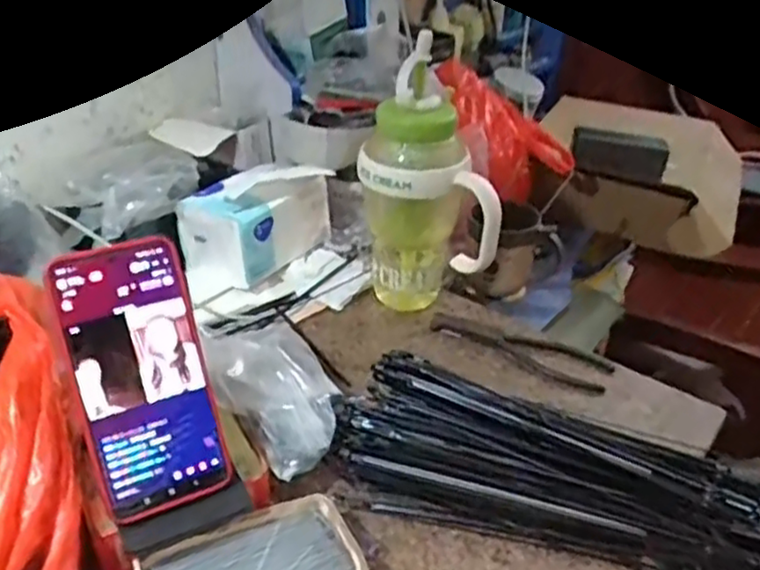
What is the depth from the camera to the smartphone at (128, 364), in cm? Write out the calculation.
Edges: (106, 247), (175, 507)
Real size across the view ≈ 16.5 cm
Apparent size = √((175 − 106)² + (507 − 247)²) = 269 px
Focal length ≈ 710 px
Distance from the camera = focal length × real size ÷ apparent size = 710 × 16.5 ÷ 269 = 43.6 cm
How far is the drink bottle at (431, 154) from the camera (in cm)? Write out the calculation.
Edges: (424, 28), (458, 272)
Real size across the view ≈ 23.9 cm
Apparent size = √((458 − 424)² + (272 − 28)²) = 246 px
Distance from the camera = focal length × real size ÷ apparent size = 710 × 23.9 ÷ 246 = 69.0 cm
